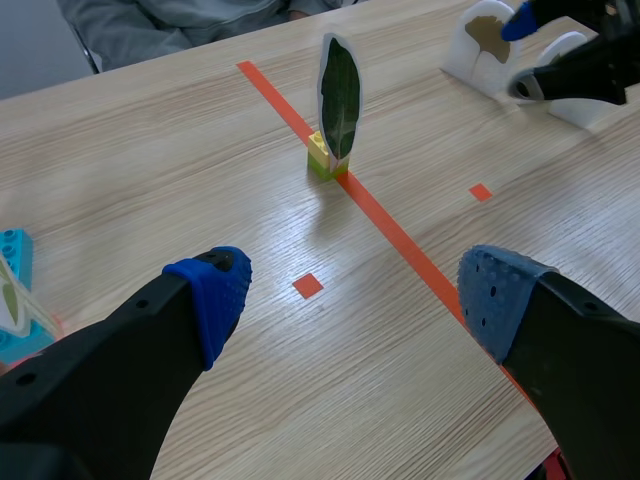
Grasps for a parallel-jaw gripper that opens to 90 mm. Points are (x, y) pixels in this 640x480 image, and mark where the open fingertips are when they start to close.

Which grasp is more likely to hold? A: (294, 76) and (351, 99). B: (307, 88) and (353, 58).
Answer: B

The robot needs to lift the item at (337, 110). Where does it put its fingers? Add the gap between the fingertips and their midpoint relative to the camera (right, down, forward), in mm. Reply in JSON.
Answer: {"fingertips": [[310, 62], [364, 85]], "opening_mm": 51, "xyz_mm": [11, -141, 316]}

